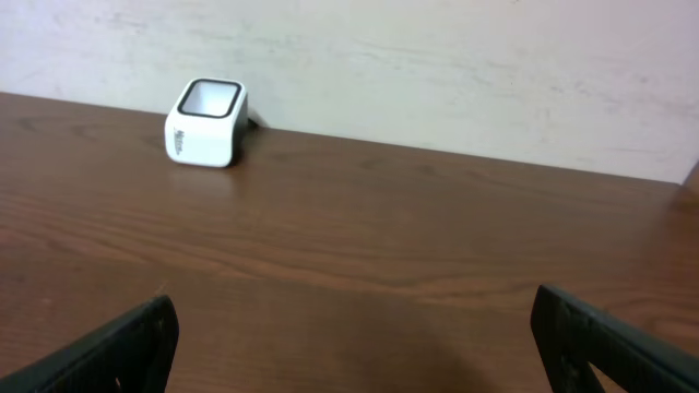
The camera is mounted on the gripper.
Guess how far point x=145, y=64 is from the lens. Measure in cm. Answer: Its depth is about 55.0 cm.
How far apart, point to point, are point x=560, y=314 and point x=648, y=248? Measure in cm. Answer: The distance is about 48.2 cm.
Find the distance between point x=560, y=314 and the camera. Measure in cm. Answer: About 8.2 cm from the camera.
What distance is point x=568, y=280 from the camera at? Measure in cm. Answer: 36.7 cm.
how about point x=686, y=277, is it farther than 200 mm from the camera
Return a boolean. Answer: True
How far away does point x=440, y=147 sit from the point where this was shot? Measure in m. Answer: Point x=440, y=147 sits about 0.585 m away.
